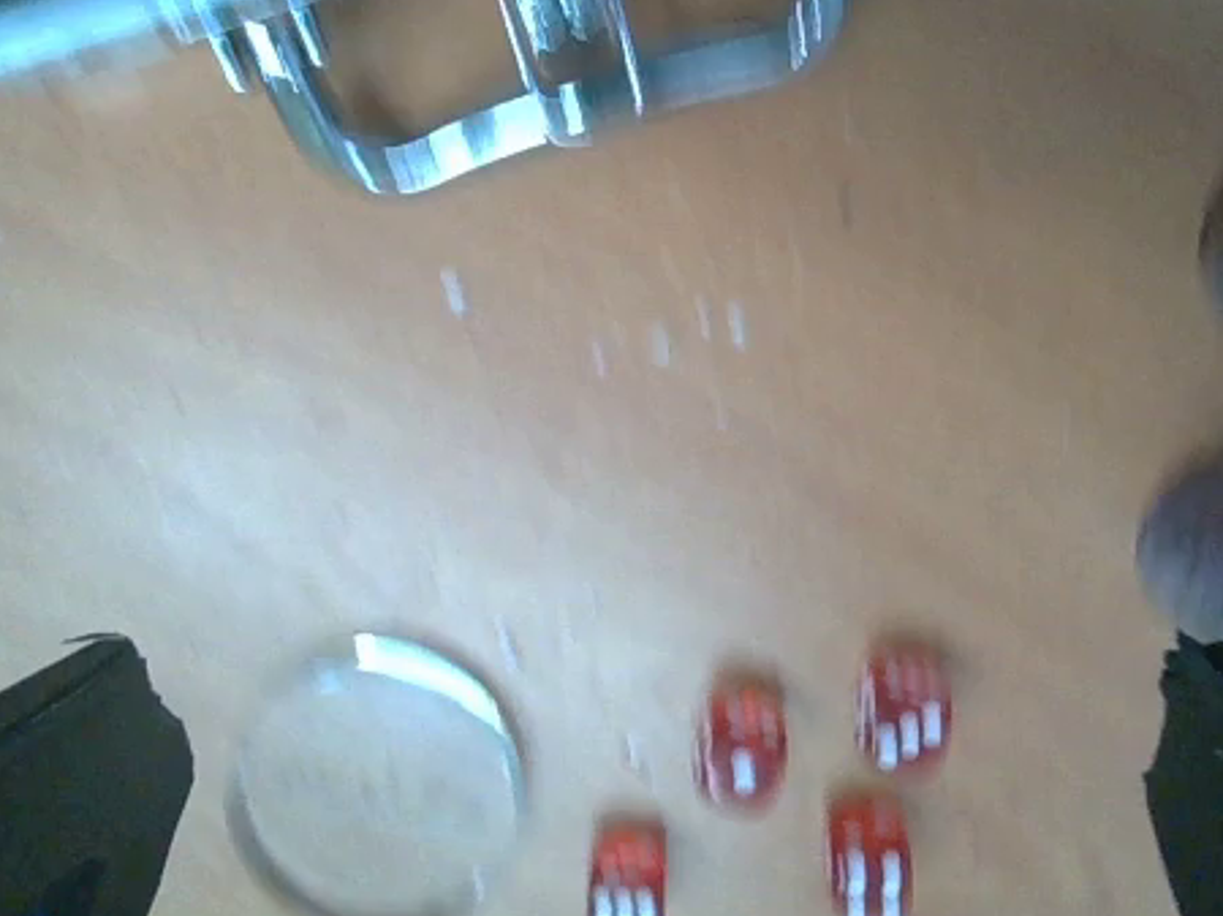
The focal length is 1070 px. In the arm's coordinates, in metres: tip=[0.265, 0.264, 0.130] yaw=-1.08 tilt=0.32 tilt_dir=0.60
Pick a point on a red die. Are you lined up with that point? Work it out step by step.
Red die: at (626, 892)
Going straight down, the gripper lands at: (684, 412)
Gap right in the image ≈ -0.011 m
Gap up in the image ≈ -0.099 m
Image right, in the arm's axes = (cos(yaw), sin(yaw)) = (cos(-1.08), sin(-1.08)) = (0.471, -0.882)
Image up, in the arm's axes = (-sin(yaw), cos(yaw)) = (0.882, 0.471)
Move = gap right × image right + gap up × image up = -0.011 × (0.471, -0.882) + (-0.099) × (0.882, 0.471) = (-0.092, -0.037) m
New position = tip + move = (0.265, 0.264) + (-0.092, -0.037) = (0.173, 0.227) m
Distance to move = √((-0.092)² + (-0.037)²) = 0.099 m
Lined up (within 0.02 m)? 0.099 ≥ 0.02, so no
